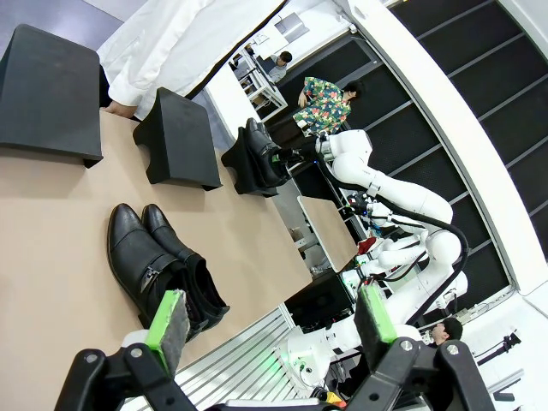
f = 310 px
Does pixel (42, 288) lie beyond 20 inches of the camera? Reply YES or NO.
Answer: NO
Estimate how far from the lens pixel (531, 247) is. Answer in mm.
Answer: Pixel (531, 247) appears at a camera distance of 3125 millimeters.
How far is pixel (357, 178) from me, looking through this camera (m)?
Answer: From the viewpoint of this photo, pixel (357, 178) is 0.92 meters away.
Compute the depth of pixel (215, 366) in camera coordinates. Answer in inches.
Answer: The distance between the lens and pixel (215, 366) is 29 inches.
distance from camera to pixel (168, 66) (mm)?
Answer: The z-distance from the camera to pixel (168, 66) is 755 millimeters.
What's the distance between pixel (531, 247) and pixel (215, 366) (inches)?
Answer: A string stretched from pixel (531, 247) to pixel (215, 366) would measure 171 inches.
